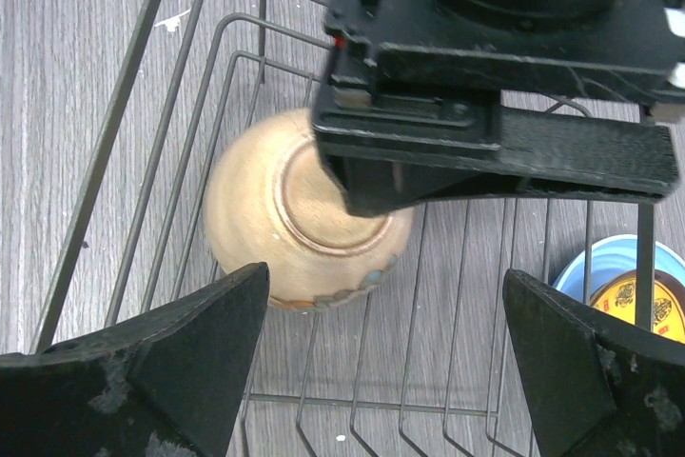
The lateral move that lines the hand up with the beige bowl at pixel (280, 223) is 44 mm left.
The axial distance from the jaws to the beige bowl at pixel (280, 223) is 32 mm.
